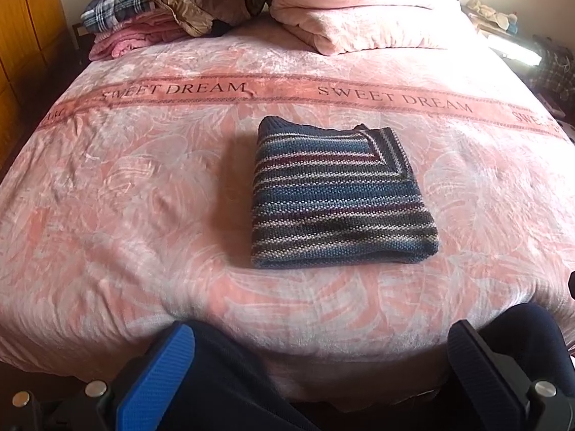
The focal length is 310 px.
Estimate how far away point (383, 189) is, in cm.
44.2
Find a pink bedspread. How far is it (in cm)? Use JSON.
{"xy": [115, 189], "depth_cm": 46.8}
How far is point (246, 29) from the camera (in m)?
0.898
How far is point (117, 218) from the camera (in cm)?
43.6
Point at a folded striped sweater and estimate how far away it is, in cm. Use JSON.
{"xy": [342, 195], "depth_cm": 43.0}
